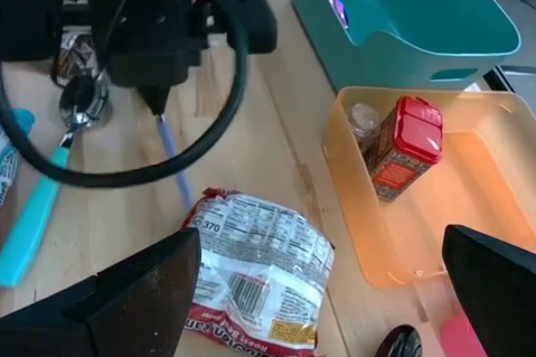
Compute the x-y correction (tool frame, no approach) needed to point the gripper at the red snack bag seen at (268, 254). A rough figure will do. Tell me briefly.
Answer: Approximately 32 mm left and 85 mm down.
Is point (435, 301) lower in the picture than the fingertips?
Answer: Yes.
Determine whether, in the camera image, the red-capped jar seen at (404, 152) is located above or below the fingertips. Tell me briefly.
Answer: In the camera image, the red-capped jar seen at (404, 152) is above the fingertips.
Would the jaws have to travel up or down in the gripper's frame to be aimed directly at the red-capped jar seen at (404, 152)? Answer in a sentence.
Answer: Move the gripper down.
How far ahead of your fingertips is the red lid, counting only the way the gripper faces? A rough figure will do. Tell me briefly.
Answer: Roughly 233 mm.
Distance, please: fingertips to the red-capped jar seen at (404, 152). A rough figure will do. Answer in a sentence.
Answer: It's 224 mm.
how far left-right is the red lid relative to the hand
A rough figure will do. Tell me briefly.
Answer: Maybe 98 mm right.
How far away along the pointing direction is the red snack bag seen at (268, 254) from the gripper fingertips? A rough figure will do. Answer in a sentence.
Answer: It's 135 mm.
